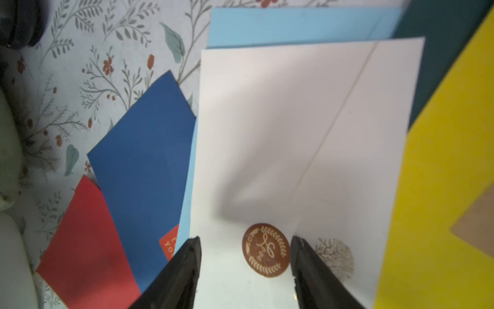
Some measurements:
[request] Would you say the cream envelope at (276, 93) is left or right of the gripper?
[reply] right
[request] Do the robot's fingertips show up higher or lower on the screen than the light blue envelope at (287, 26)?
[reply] lower
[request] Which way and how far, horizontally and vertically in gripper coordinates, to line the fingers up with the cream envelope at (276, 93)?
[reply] 17 mm right, 71 mm up
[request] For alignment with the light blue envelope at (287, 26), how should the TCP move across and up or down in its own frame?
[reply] 23 mm right, 103 mm up
